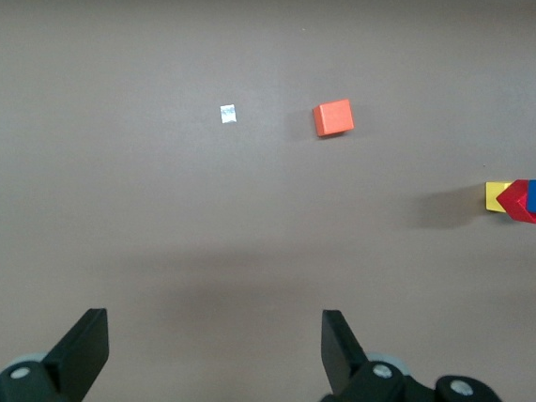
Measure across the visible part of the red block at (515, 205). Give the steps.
Real size ≈ 5.8 cm
Edge pixels: (511, 185), (519, 221)
Apparent size = √((519 - 511)² + (221 - 185)²) = 37 px
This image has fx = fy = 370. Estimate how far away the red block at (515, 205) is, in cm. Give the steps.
Depth = focal length × real size / apparent size = 370 × 5.8 / 37 = 58.0 cm
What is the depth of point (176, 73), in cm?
62.4
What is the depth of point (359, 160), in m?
0.64
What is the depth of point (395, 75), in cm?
63.2
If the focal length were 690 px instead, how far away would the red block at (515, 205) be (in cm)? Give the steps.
Depth = focal length × real size / apparent size = 690 × 5.8 / 37 = 108.2 cm
